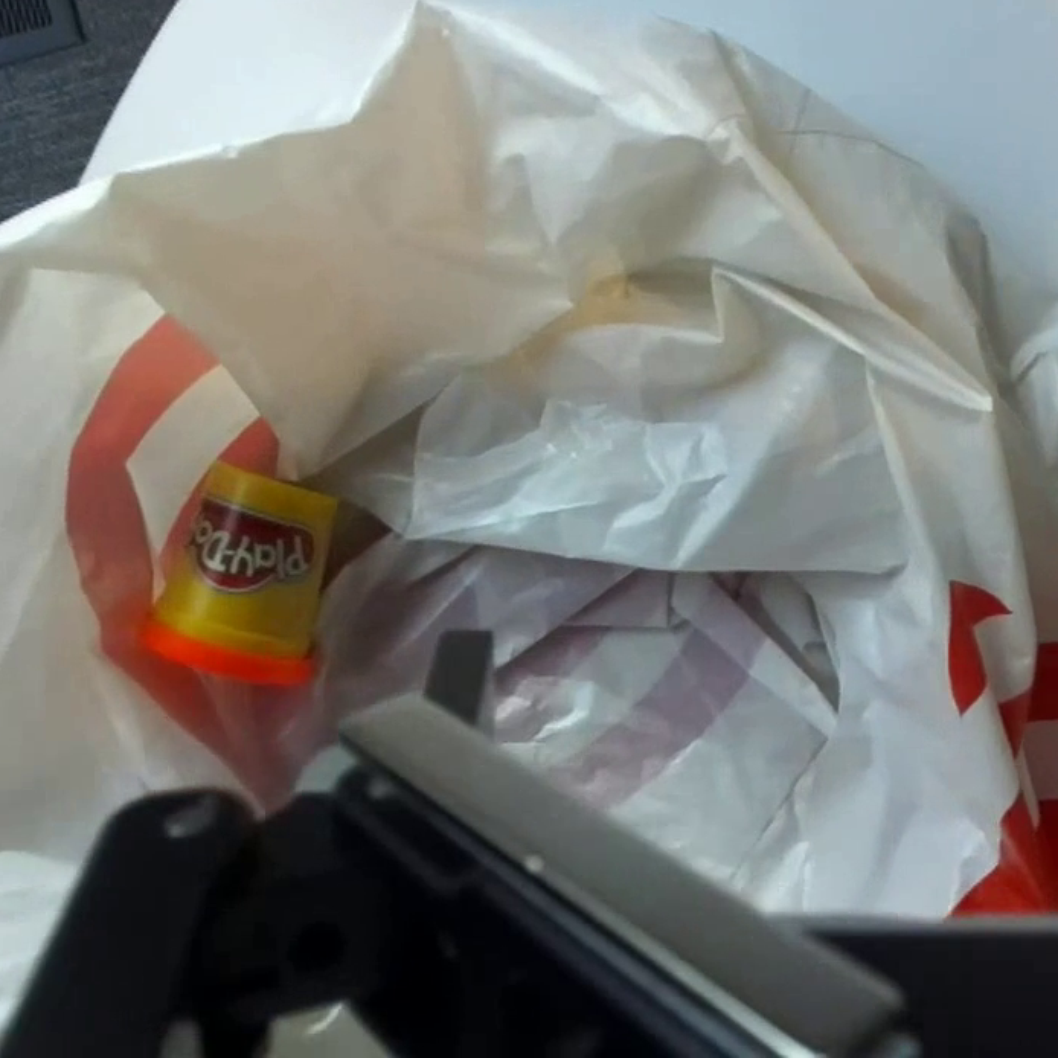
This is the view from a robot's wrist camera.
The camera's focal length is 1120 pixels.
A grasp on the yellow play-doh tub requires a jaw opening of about 4 centimetres.
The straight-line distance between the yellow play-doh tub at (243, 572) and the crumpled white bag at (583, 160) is 15 centimetres.
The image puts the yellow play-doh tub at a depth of 31 centimetres.
